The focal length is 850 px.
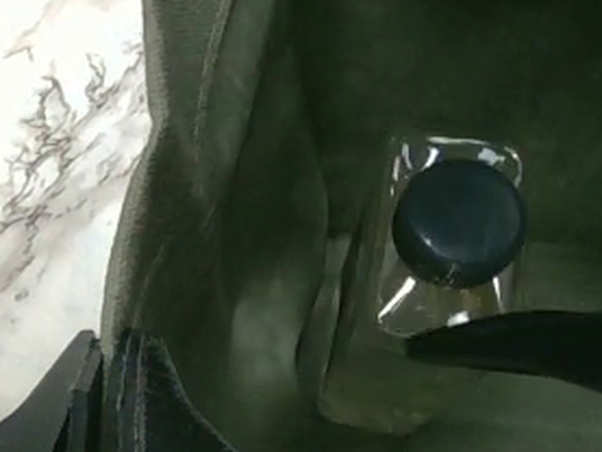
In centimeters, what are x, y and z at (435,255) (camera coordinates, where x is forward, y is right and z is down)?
(22.3, 3.3, 0.7)

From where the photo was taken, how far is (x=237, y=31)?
185 millimetres

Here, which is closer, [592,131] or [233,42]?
[233,42]

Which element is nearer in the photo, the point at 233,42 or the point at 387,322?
the point at 233,42

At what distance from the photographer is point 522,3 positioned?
256mm

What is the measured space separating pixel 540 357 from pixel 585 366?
0.040ft

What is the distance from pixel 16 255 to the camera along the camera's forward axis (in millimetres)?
425

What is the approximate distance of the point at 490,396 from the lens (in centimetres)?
39.9

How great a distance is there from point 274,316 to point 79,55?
24.0 cm

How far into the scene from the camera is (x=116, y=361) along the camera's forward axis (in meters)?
0.122

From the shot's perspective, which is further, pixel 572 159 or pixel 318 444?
pixel 318 444

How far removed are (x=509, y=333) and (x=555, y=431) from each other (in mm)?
254

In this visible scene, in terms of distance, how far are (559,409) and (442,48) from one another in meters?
0.195

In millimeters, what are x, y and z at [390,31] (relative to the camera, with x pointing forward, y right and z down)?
(271, 26, -60)

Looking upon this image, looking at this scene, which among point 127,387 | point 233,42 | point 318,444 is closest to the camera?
point 127,387

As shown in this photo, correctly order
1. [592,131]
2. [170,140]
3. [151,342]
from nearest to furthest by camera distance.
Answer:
1. [151,342]
2. [170,140]
3. [592,131]

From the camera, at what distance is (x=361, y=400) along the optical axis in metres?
0.326

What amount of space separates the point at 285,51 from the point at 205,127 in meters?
0.086

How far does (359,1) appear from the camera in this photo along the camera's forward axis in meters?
0.258

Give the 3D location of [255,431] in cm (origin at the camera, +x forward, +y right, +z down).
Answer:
(29.2, -1.6, 7.0)

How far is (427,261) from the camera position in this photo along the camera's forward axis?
22.5cm

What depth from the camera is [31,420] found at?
0.313 ft

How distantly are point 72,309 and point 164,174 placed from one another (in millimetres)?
280
